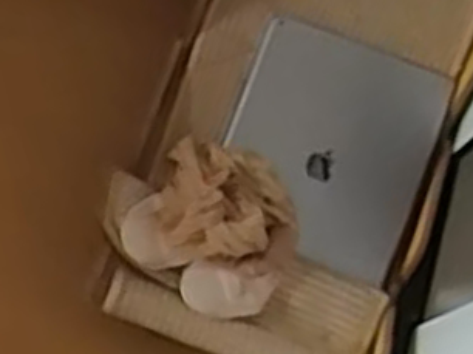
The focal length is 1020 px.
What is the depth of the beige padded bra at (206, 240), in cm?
110.6
